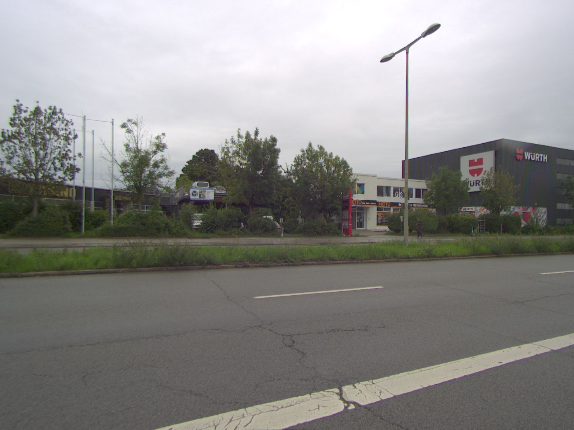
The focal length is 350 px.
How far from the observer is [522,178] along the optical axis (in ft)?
166

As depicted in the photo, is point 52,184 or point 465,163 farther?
point 465,163

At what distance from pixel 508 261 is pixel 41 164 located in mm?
27437

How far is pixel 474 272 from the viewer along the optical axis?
10.3m

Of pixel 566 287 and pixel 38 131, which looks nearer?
pixel 566 287

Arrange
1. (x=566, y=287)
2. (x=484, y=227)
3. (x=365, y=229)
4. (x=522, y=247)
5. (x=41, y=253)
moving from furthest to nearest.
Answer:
(x=365, y=229), (x=484, y=227), (x=522, y=247), (x=41, y=253), (x=566, y=287)

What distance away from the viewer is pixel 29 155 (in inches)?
987

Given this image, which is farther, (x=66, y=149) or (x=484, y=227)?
(x=484, y=227)

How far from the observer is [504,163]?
48661 millimetres

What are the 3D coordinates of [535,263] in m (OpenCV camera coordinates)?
(9.03, 1.70, 12.90)

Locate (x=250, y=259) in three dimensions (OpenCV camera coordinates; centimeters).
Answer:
(-109, 126, 1043)

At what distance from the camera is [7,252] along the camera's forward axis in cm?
869

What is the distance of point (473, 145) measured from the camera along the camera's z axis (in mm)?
52089

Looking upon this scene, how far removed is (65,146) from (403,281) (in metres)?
27.2

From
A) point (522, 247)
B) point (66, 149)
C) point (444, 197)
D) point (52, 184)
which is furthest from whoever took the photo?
point (444, 197)

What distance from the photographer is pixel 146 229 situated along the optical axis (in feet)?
83.2

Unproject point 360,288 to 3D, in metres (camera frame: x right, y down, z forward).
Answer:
(1.58, 1.52, 7.58)

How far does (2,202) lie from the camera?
22.7 meters

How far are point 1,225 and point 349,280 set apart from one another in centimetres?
2445

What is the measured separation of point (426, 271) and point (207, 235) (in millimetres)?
19564

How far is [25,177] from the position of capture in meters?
24.5

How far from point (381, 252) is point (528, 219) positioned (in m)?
44.6

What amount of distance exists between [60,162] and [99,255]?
18132 millimetres
